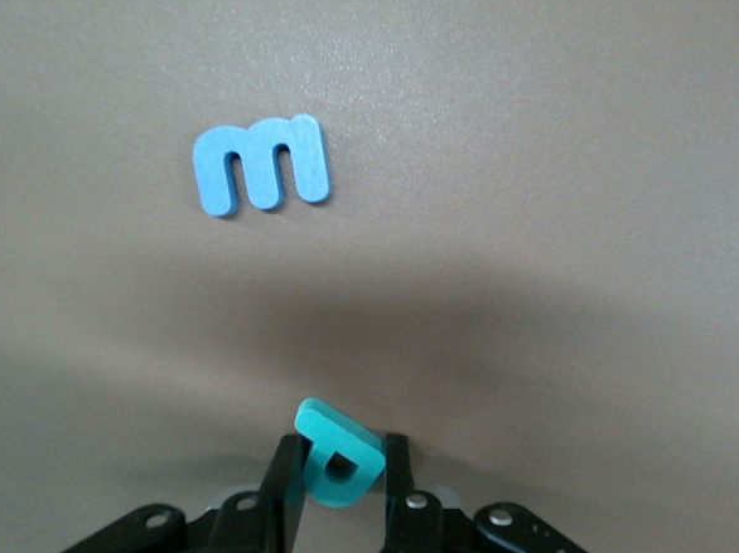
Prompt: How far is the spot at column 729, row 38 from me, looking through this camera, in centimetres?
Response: The spot at column 729, row 38 appears at a camera distance of 13.6 cm.

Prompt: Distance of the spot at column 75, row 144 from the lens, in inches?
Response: In camera coordinates, the spot at column 75, row 144 has a depth of 5.6 in.

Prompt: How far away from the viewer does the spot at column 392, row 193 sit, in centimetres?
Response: Measured from the camera, the spot at column 392, row 193 is 14.4 cm away.

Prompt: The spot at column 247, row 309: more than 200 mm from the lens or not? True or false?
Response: false

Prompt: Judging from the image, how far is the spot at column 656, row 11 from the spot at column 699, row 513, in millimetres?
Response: Going straight from the spot at column 656, row 11 to the spot at column 699, row 513 covers 156 mm.

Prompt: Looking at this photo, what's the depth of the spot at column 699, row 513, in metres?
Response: The distance from the camera to the spot at column 699, row 513 is 0.158 m.

